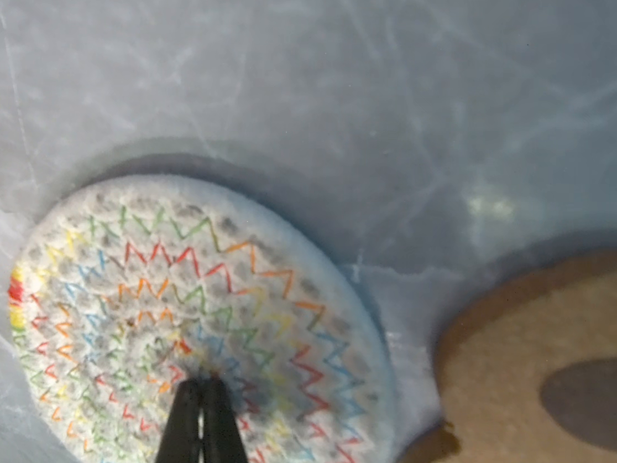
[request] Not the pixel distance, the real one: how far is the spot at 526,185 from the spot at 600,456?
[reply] 5 cm
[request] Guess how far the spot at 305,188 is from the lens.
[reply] 8 cm
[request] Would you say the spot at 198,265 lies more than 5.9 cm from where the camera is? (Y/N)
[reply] Y
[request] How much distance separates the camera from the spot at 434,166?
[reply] 7 cm
